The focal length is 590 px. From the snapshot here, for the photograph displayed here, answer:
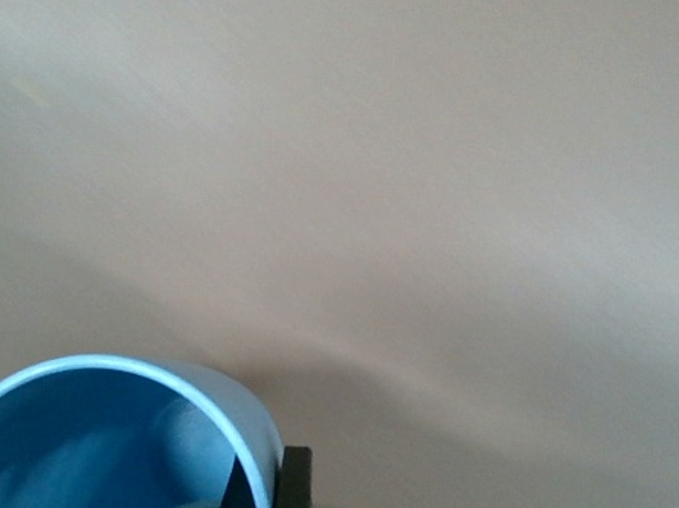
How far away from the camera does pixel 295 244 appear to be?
0.23 metres

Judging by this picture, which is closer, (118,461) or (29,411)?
(29,411)

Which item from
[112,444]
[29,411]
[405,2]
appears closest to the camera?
[29,411]

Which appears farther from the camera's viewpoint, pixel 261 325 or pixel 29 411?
pixel 261 325

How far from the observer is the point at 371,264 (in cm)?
22.5

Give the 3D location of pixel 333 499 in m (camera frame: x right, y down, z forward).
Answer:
(-0.003, 0.099, 0.233)

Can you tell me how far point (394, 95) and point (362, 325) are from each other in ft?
0.28

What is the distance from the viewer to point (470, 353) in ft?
0.75

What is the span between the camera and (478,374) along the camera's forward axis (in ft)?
0.75

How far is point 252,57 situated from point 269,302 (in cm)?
9.2

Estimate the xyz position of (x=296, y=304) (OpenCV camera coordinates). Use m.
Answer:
(-0.017, 0.019, 0.227)

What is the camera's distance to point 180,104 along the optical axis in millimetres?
221

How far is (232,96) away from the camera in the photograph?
0.22 m

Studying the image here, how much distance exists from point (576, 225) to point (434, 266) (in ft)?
0.18

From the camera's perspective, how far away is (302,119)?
0.724 feet

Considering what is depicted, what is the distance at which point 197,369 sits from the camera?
0.18 m

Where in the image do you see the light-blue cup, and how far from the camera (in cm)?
(49, 475), 15.5 cm

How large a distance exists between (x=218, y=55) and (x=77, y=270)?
99 millimetres
